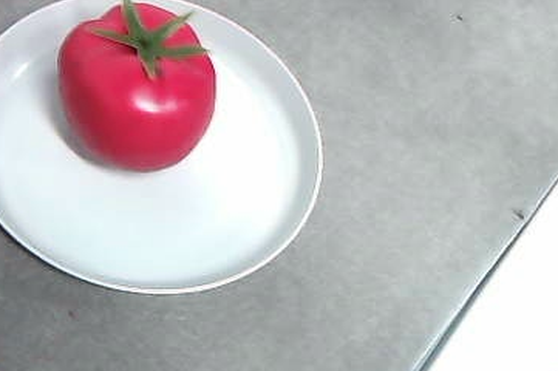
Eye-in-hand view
Operator: Assuming the tomato at 139,88 stays put, should the plate at 195,228 be carried down or up in the picture to reach it?
Robot: up
Operator: In the robot's view, is the tomato at 139,88 narrower than 2.2 inches? Return a boolean.
Robot: False
Operator: Move the plate at 195,228, not the camera: which way, horizontally, gets it centred in the image?
Robot: right
